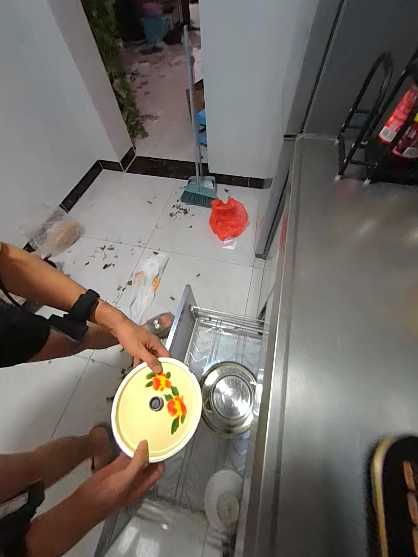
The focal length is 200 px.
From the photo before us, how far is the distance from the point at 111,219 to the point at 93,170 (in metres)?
0.44

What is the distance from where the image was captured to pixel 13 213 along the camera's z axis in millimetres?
1411

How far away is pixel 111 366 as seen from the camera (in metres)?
1.11

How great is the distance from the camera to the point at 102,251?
4.966ft

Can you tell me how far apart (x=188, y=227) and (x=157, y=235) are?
0.28m

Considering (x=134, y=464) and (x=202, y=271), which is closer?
(x=134, y=464)

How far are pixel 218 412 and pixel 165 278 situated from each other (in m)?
0.82

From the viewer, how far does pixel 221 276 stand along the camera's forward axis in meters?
1.34

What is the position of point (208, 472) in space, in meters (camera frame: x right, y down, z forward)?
(-0.002, 0.706, 0.736)

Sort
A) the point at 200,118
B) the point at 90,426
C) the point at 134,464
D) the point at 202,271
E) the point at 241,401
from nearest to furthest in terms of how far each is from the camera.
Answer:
1. the point at 134,464
2. the point at 241,401
3. the point at 90,426
4. the point at 202,271
5. the point at 200,118

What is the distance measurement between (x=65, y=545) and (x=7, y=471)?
411 millimetres

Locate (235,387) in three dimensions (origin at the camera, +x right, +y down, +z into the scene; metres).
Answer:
(0.110, 0.458, 0.851)

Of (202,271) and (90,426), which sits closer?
(90,426)

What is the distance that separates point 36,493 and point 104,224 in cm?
194.8

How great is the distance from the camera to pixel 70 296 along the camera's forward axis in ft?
1.28

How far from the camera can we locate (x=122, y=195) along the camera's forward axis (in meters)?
1.78

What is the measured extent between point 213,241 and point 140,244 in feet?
1.82

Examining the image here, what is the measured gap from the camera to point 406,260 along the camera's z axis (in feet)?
2.00

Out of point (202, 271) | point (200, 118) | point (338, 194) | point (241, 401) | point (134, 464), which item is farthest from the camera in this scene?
point (200, 118)

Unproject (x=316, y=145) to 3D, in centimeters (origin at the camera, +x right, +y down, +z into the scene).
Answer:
(33.5, -41.5, 63.9)

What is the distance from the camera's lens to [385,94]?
502 millimetres

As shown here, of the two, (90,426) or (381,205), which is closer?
(381,205)

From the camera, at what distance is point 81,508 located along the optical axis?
303 mm
